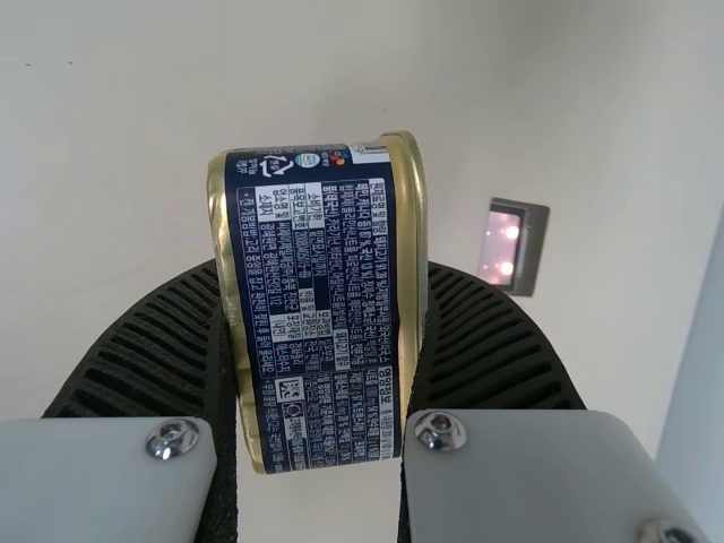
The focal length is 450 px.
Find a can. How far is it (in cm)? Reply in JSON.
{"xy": [320, 225], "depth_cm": 9.4}
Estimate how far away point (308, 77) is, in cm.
21.6
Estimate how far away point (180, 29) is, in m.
0.19
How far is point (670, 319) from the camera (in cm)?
37.8
